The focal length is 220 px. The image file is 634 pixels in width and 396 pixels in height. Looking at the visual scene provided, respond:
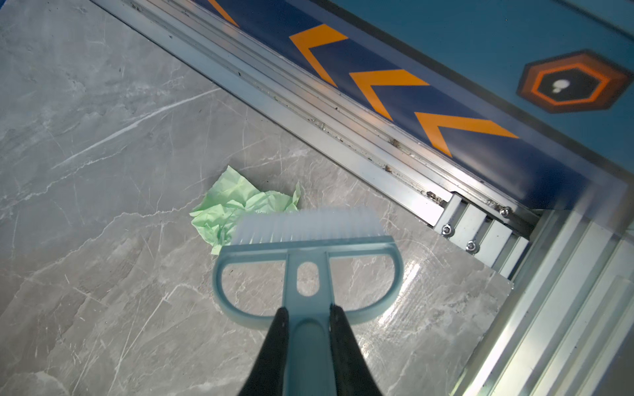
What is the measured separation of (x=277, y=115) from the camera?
264 millimetres

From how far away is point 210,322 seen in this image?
0.793 feet

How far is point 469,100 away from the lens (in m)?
0.18

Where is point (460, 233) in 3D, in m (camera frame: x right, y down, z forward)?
(0.164, 0.043, 0.241)

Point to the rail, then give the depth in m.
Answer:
(342,144), 0.262 m

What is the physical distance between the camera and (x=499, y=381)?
0.696 feet

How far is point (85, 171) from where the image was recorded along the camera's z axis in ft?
0.89

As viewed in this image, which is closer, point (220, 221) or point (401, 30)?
point (401, 30)

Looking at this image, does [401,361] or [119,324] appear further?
[119,324]

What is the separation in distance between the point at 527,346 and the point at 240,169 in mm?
331

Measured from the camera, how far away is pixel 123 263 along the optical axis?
0.841 feet

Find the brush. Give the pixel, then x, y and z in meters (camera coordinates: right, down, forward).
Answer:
[309,247], at (0.000, 0.026, 0.111)

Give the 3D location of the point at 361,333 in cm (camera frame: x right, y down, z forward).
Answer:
(5.3, 13.5, 22.6)

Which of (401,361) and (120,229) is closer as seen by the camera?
(401,361)

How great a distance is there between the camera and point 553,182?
20.3 cm

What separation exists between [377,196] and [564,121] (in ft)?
0.46

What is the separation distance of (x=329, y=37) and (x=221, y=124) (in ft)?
0.48

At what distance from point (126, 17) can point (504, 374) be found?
57.5 centimetres

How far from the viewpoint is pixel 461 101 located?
0.19 metres

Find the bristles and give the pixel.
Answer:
(309, 223)
